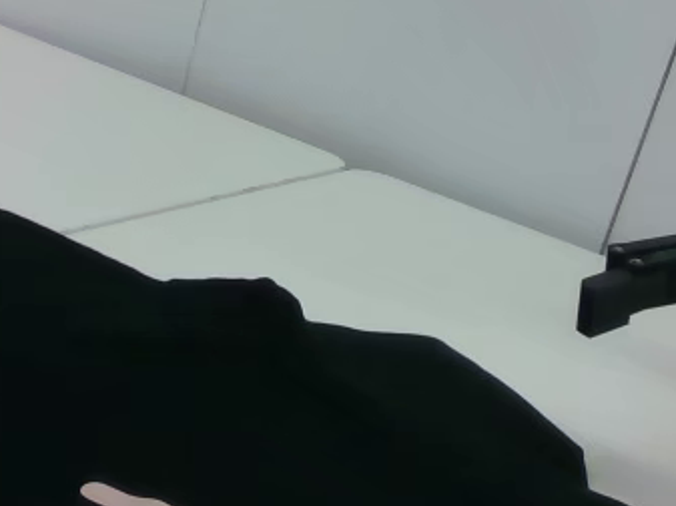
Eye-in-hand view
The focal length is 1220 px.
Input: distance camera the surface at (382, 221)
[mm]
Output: About 815 mm
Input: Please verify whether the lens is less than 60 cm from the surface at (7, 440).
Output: Yes
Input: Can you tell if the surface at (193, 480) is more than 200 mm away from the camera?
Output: Yes
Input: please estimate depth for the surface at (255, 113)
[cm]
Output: About 99.4 cm
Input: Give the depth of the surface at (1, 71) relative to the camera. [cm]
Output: About 90.8 cm
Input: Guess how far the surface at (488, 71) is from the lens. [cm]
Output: About 90.9 cm
